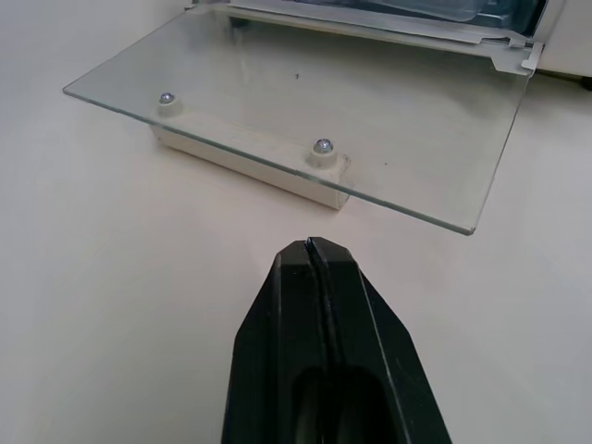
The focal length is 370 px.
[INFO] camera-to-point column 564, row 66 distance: 199 mm.
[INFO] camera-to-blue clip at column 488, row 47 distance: Can't see any blue clip.
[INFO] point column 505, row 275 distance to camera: 138 mm.
